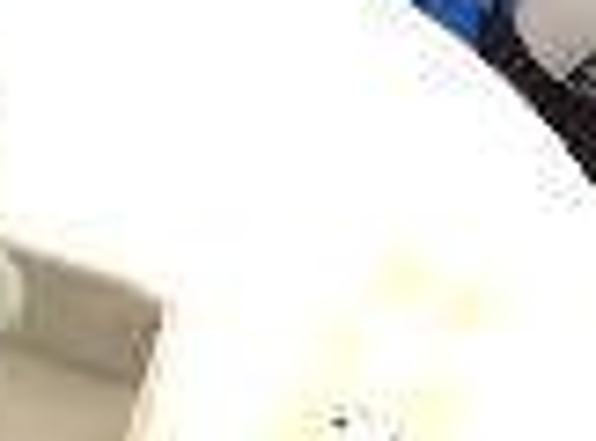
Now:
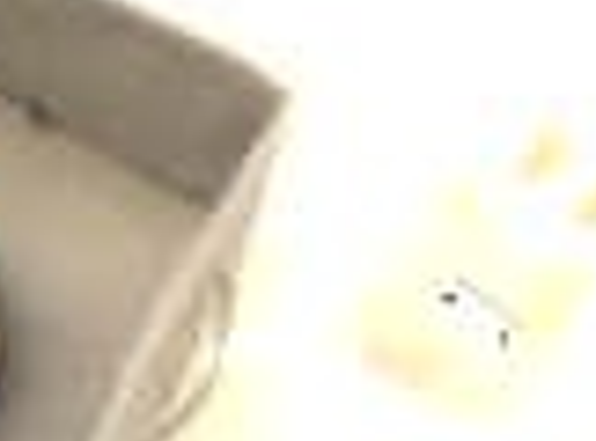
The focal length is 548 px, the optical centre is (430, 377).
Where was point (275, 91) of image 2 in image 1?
[154, 301]
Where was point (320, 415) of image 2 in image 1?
out of view
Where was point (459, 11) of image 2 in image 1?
[306, 142]
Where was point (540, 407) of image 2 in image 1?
out of view
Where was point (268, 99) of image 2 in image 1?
[161, 311]
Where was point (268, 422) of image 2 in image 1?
out of view
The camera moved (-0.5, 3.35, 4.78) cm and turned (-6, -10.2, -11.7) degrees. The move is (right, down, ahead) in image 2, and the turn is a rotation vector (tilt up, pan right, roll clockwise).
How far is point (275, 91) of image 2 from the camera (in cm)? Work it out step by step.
Same point in image 1: (154, 301)
Lens distortion: too large to triangulate
Depth by eye: about 18.6 cm
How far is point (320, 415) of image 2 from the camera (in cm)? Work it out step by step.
Same point in image 1: out of view, so can't triangulate
Depth by eye: about 33.8 cm
